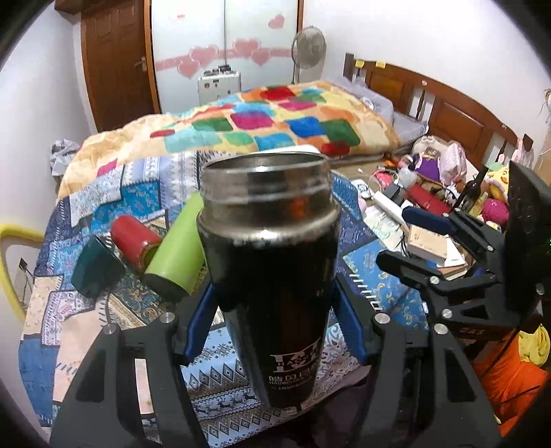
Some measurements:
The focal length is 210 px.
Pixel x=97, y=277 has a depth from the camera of 0.223 m.
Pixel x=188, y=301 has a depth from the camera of 0.084 m.
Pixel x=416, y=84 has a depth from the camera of 0.880 m.
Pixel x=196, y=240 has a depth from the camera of 0.262 m.
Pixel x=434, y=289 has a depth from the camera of 0.104 m.
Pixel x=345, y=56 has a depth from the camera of 1.273 m.
